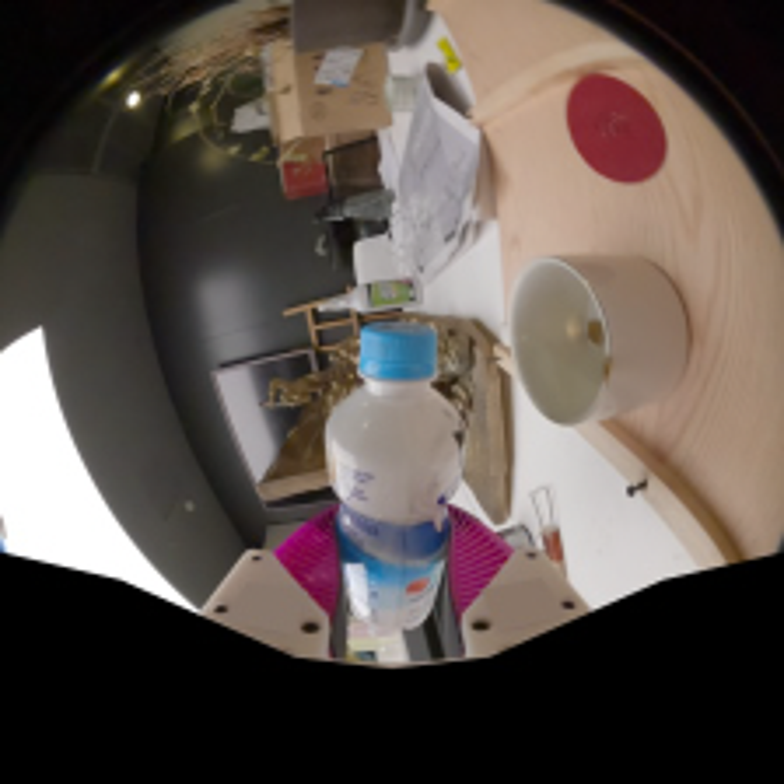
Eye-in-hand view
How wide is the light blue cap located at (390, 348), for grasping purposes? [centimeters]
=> around 2.4 centimeters
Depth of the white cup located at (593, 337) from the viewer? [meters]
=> around 0.175 meters
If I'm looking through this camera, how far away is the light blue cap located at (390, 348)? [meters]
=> around 0.097 meters
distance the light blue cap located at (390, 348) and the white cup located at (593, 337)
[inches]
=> around 6.3 inches
